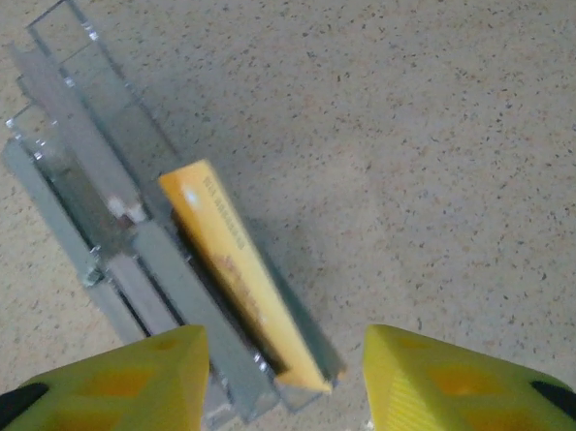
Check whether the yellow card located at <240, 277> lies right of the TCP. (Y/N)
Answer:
N
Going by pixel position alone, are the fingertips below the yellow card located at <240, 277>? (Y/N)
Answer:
Y.
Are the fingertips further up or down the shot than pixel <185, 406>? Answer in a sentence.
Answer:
In the shot, the fingertips appear further up.
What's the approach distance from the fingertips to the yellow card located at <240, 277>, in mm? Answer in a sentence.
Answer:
The approach depth from the fingertips to the yellow card located at <240, 277> is about 42 millimetres.
